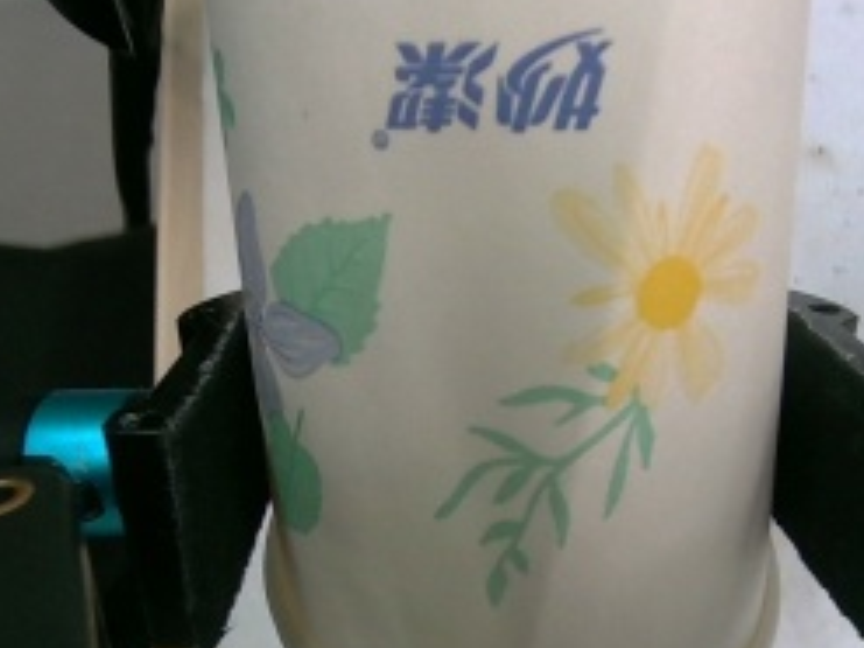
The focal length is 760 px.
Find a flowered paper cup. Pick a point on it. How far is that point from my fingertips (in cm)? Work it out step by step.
Where the fingertips would meet: pixel (507, 425), depth ≈ 11.2 cm
Flowered paper cup: pixel (512, 127), depth ≈ 6.4 cm
Ahead = object depth - fingertip depth = 6.4 - 11.2 = -4.8 cm
Right of the fingertips ≈ -0.3 cm
Down from the fingertips ≈ -2.8 cm
Distance = sqrt(ahead^2 + right^2 + down^2) = sqrt((-4.8)^2 + (-0.3)^2 + (-2.8)^2) = 5.6 cm
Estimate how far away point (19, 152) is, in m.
1.078
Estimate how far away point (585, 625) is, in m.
0.080
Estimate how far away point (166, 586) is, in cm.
8.0
